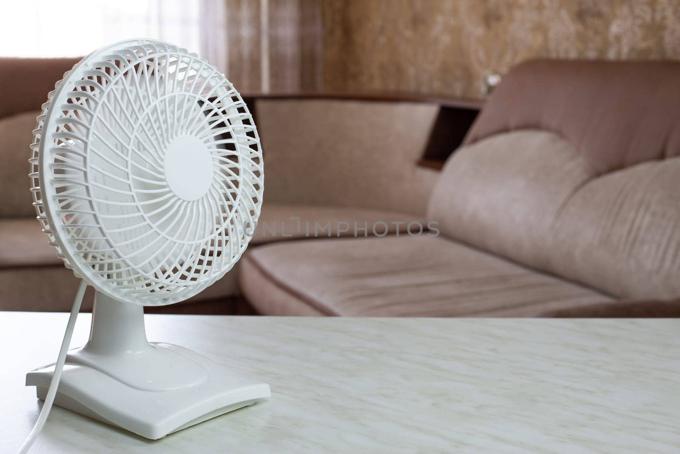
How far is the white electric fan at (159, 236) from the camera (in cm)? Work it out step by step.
Endpoints: (136, 38), (149, 439)
Real size ≈ 27.3 cm
Apparent size = √((149 − 136)² + (439 − 38)²) = 401 px
Focal length ≈ 690 px
Distance = focal length × real size ÷ apparent size = 690 × 27.3 ÷ 401 = 47.0 cm
